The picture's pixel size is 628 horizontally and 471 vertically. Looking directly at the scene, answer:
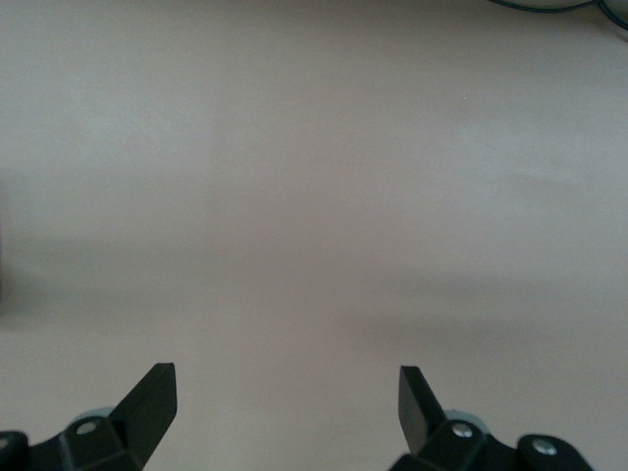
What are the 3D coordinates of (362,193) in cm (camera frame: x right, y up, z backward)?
(6.8, 6.4, -56.1)

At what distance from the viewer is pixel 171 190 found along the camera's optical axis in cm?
54.6

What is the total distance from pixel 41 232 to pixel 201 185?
24.2 cm

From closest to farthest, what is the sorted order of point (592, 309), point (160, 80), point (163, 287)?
point (160, 80) → point (163, 287) → point (592, 309)

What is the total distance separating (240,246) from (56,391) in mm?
364

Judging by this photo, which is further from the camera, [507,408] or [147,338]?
[507,408]

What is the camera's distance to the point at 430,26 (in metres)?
0.533

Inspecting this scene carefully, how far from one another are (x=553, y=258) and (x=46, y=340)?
2.584 feet

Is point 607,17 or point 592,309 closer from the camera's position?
point 607,17

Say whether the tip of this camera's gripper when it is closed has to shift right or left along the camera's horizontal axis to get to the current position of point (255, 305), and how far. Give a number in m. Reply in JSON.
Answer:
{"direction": "left", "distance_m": 0.081}

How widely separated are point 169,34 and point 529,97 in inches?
20.54

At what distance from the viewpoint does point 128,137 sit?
533 millimetres

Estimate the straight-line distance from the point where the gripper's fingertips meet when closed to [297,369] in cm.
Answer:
45.4

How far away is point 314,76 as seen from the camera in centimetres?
53.5

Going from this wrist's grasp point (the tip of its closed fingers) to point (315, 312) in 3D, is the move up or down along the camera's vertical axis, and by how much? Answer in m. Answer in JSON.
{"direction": "down", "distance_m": 0.056}

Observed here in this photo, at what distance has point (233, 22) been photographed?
0.520m

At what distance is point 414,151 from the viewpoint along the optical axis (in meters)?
0.556

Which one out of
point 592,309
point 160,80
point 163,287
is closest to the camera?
point 160,80

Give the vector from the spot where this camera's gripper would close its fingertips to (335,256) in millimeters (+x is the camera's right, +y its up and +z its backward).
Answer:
(39, 30, -408)

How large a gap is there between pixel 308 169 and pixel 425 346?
0.331 meters

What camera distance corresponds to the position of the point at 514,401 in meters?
0.618

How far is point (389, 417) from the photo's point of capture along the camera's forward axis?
61.1 centimetres

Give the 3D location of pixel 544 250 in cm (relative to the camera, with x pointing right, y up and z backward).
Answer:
(35.4, -2.1, -58.6)

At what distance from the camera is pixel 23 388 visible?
1.883 ft

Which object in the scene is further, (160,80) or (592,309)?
(592,309)

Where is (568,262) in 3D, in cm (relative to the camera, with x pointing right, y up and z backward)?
(39.6, -4.0, -59.1)

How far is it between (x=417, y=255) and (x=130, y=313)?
1.451 feet
